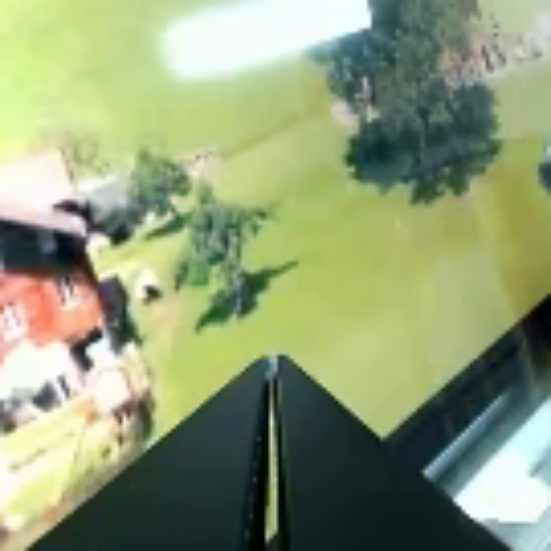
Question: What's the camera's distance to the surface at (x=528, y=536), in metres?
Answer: 0.829 metres

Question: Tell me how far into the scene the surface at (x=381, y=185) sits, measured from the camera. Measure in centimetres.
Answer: 73.9 centimetres

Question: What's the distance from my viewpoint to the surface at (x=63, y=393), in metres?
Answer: 0.505 metres

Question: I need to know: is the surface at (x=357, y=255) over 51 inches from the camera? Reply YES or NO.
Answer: NO

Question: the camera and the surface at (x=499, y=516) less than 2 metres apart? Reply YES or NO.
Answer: YES

